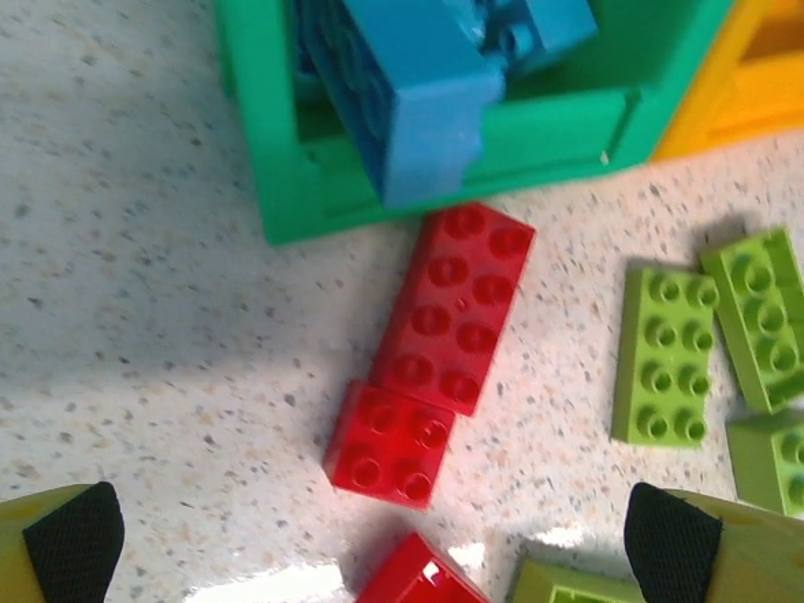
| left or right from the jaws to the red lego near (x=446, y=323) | Right |
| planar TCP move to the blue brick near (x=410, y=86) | Right by 0.006 meters and up by 0.067 meters |
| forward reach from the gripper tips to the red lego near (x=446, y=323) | 0.076 meters |
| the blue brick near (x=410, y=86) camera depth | 0.093 meters |
